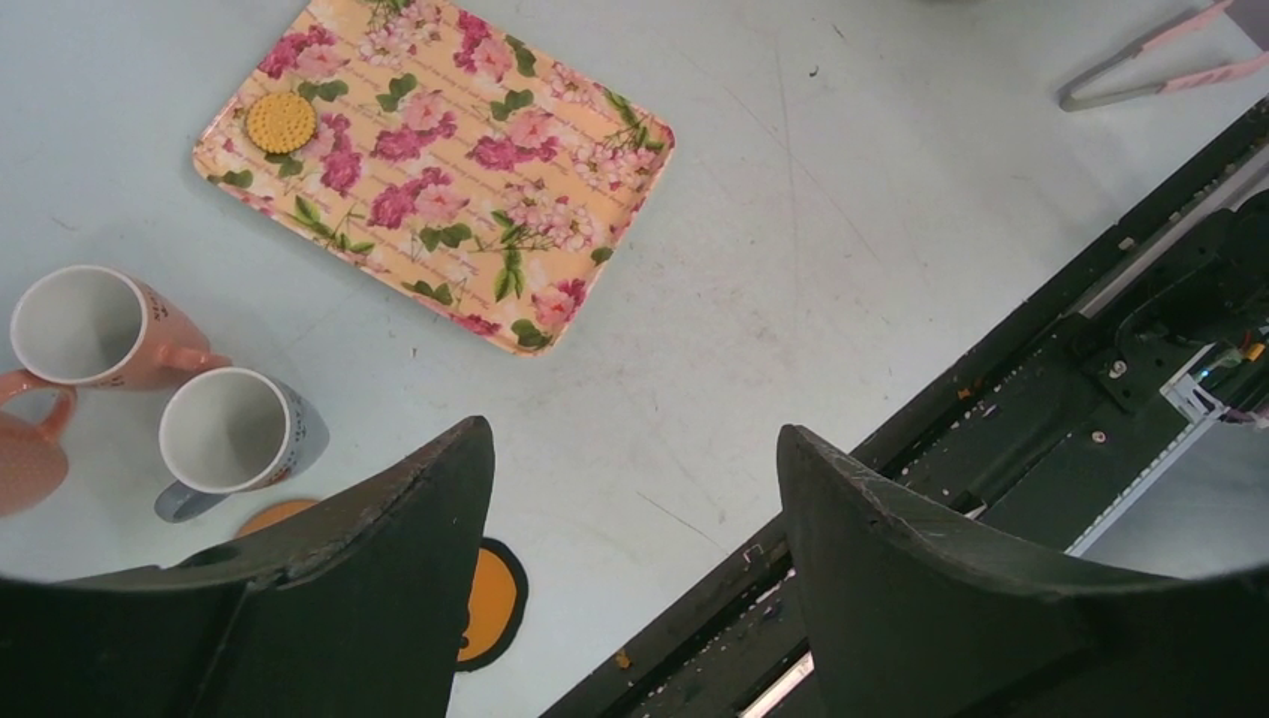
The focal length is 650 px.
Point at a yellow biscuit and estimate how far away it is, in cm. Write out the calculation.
Location: (279, 115)
Endpoints: (247, 122), (315, 122)
Size in pixels = 315 - 247 = 68 px
Physical size ~ 4.8 cm
Depth = focal length * physical size / size in pixels = 650 * 4.8 / 68 = 45.9 cm
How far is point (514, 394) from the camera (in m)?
0.454
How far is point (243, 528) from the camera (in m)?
0.417
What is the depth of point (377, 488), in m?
0.101
